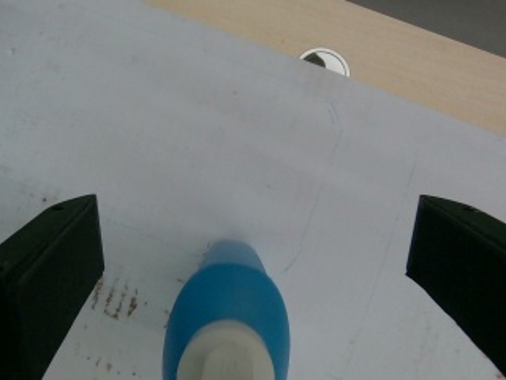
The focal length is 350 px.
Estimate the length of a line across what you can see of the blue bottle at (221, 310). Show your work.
Real span ≈ 4.7 cm
Opposite edges: (173, 310), (285, 310)
Span in the image = 285 - 173 = 112 px
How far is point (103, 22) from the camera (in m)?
0.33
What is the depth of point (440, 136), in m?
0.31
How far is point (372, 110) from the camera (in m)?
0.32
